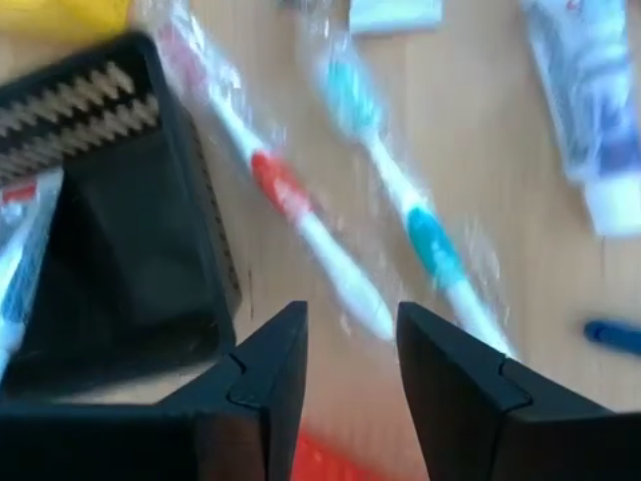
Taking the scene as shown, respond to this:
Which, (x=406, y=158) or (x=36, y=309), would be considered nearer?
(x=406, y=158)

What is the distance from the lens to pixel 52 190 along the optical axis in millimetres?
193

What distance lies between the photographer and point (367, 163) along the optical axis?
0.590 feet

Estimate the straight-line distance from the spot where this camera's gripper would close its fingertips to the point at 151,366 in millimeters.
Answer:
74

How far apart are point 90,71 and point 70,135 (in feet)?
0.14

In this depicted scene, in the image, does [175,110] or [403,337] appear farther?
[175,110]

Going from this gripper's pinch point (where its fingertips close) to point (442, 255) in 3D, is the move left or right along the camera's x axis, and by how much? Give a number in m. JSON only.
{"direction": "right", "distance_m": 0.039}

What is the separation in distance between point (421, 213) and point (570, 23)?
8.3cm

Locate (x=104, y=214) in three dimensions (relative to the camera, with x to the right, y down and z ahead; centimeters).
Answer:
(-10.1, -1.2, 19.9)

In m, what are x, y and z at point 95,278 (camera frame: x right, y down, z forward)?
(-0.106, 0.018, 0.200)

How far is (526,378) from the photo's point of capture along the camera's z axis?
0.07 metres

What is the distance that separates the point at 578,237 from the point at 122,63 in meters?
0.18

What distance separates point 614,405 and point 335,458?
0.11 meters

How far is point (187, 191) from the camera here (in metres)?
0.14

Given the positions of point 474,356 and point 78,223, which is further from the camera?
point 78,223

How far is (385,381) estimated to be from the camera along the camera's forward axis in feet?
0.59

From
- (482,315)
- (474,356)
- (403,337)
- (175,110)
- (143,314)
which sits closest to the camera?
(474,356)

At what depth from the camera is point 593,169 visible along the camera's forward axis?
15.1cm

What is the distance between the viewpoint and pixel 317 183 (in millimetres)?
183

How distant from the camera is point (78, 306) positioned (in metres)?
0.20

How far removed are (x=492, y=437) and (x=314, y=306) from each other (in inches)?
4.96

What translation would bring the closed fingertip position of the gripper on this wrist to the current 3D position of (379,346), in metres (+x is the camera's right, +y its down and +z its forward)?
(0.017, 0.024, 0.070)

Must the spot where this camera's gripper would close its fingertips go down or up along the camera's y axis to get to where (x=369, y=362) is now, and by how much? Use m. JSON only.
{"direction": "down", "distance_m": 0.031}

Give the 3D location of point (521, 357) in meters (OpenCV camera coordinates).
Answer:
(0.079, 0.046, 0.171)

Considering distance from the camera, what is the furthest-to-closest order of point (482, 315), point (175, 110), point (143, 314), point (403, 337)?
point (143, 314), point (482, 315), point (175, 110), point (403, 337)

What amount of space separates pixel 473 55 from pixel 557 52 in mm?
30

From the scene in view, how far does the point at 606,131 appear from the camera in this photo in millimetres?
147
